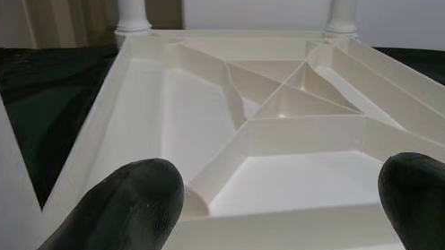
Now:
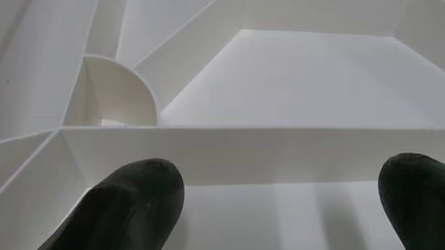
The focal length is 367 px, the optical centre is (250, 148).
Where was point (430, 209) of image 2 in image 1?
on the gripper
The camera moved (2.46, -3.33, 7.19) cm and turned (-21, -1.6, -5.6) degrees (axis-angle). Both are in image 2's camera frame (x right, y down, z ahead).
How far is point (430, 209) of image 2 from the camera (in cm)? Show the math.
Match in image 1: it moves with the camera, so can't triangulate
Depth ≈ 7.7 cm
